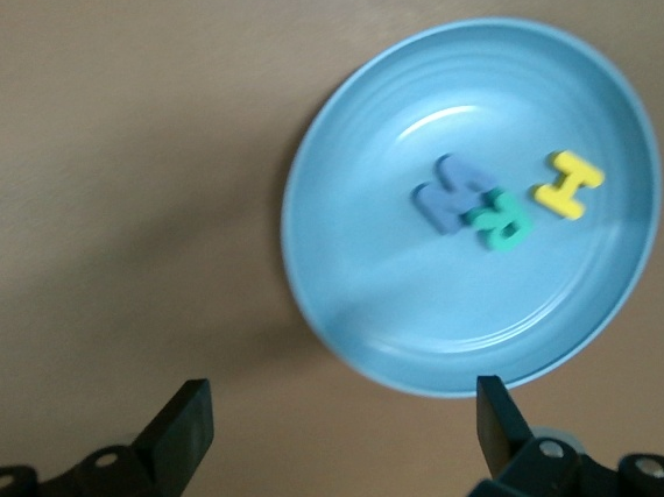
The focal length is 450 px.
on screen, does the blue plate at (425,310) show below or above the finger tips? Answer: above
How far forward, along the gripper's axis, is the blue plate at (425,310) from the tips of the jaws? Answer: ~9.3 cm
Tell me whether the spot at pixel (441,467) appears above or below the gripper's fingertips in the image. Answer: below
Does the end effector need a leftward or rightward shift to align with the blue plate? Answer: right
